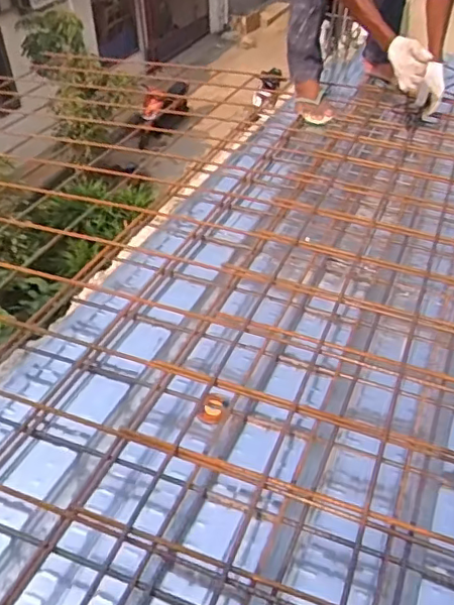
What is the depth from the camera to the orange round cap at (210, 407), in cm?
98.6
